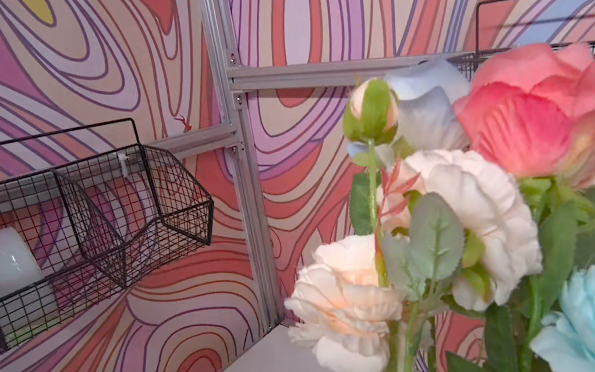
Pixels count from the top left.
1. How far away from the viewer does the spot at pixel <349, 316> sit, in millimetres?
approximately 151 mm
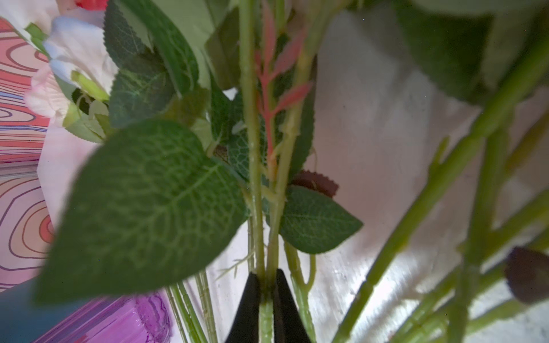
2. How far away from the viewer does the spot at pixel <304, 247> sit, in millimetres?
approximately 88 mm
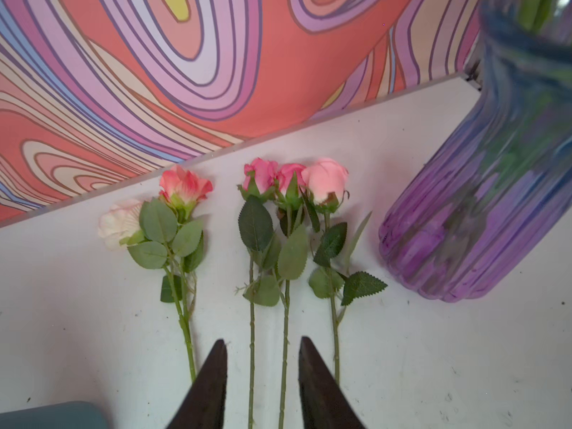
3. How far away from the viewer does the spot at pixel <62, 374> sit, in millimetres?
approximately 254 mm
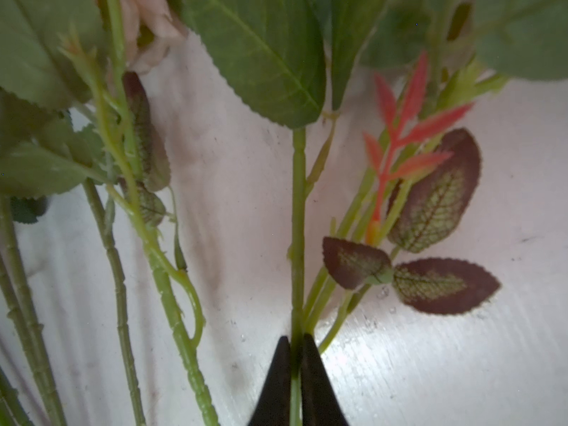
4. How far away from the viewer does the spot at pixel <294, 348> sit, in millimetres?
approximately 102 mm
